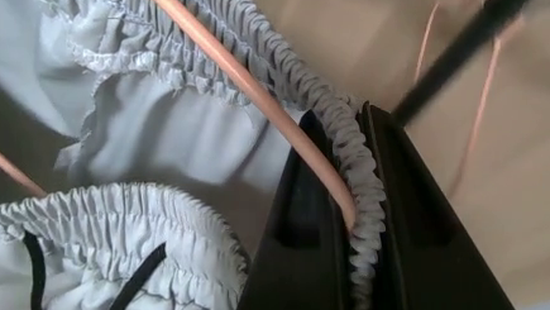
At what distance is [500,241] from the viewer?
101.9 cm

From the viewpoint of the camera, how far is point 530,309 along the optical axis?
102.7cm

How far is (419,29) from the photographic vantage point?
1.936 feet

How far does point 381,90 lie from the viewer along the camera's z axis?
71.2 centimetres

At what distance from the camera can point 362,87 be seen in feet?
2.360

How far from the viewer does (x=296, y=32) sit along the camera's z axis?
0.651 metres

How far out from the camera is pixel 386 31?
604mm

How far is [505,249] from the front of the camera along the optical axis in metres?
1.020

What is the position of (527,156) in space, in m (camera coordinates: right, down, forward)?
(0.522, 0.004, 0.796)

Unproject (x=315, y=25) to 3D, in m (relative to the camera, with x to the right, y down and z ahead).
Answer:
(0.066, -0.200, 0.633)

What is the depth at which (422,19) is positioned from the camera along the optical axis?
0.574 metres
